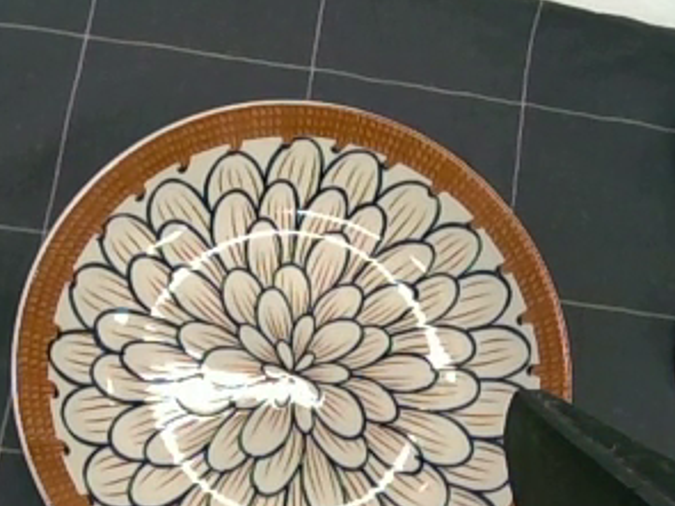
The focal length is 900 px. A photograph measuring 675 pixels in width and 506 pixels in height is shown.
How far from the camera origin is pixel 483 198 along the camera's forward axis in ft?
1.166

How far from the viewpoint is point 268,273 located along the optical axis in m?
0.357

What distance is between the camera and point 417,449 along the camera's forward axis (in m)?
0.348

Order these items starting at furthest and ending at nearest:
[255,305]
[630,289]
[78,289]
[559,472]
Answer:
[630,289] > [255,305] > [78,289] > [559,472]

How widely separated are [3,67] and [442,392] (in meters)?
0.225

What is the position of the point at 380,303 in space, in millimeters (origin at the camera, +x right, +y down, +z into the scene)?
(17, 21, 362)

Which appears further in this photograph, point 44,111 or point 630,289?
point 630,289

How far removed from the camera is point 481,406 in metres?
0.352

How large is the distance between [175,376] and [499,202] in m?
0.143

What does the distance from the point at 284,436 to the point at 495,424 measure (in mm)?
82

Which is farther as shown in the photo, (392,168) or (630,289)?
(630,289)

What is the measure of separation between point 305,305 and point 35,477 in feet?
0.402

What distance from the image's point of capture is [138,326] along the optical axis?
339 mm

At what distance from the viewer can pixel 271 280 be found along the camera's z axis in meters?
0.357

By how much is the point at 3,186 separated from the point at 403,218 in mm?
162

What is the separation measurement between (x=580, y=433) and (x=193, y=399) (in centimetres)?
23.6

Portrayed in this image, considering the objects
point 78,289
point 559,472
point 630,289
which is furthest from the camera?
point 630,289

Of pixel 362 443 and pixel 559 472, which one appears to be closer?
pixel 559 472

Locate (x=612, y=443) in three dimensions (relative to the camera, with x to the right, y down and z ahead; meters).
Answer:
(0.035, 0.024, 0.115)

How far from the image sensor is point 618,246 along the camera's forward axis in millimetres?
397

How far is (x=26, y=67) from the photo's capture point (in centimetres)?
37.0

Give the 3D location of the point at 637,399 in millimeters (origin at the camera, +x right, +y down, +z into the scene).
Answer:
(124, 61, 377)

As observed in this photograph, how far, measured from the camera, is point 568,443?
0.395ft
